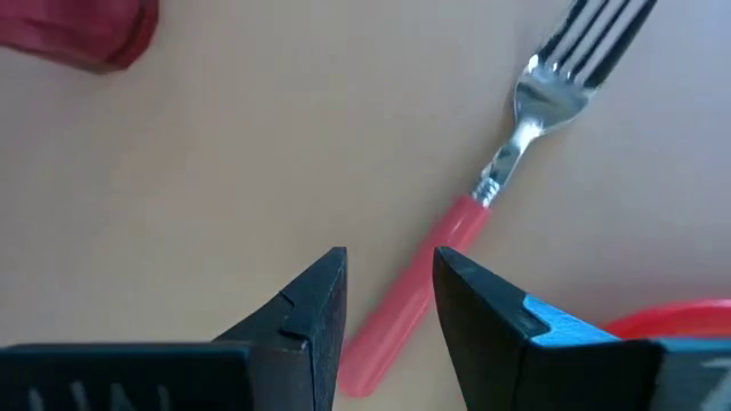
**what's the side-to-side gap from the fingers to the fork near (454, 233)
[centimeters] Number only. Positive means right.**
2.6

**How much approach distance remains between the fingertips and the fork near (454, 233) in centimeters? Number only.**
3.9

